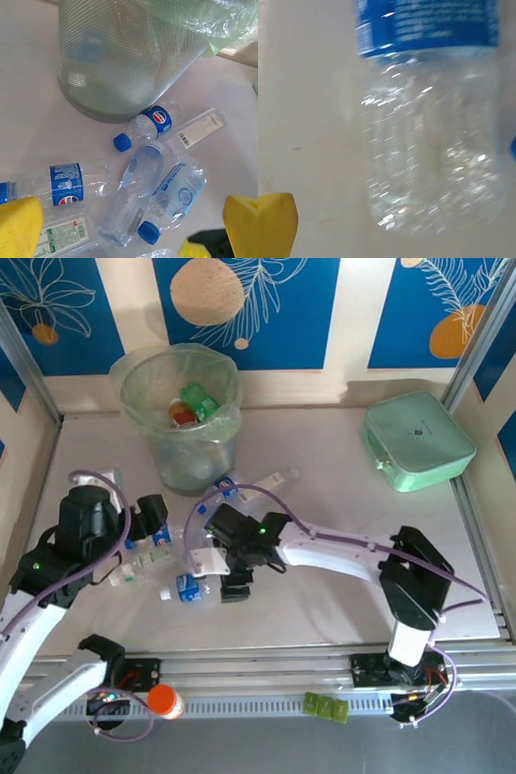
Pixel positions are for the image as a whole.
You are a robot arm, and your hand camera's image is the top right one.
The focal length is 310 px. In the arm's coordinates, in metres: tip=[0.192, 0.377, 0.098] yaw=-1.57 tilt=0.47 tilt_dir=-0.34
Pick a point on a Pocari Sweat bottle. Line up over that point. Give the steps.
Pocari Sweat bottle: at (429, 90)
Spot straight below the gripper: (405, 155)
Gap right in the picture ≈ 0.013 m
Gap up in the picture ≈ 0.036 m
Picture right, in the arm's axes = (cos(yaw), sin(yaw)) = (cos(-1.57), sin(-1.57)) = (0.001, -1.000)
Picture up, in the arm's axes = (-sin(yaw), cos(yaw)) = (1.000, 0.001)
Move = gap right × picture right + gap up × picture up = 0.013 × (0.001, -1.000) + 0.036 × (1.000, 0.001) = (0.036, -0.013) m
Target = tip + move = (0.192, 0.377) + (0.036, -0.013) = (0.228, 0.364) m
Length of the move = √(0.036² + (-0.013)²) = 0.038 m
Lined up before the move (within 0.02 m)? 0.038 ≥ 0.02, so no
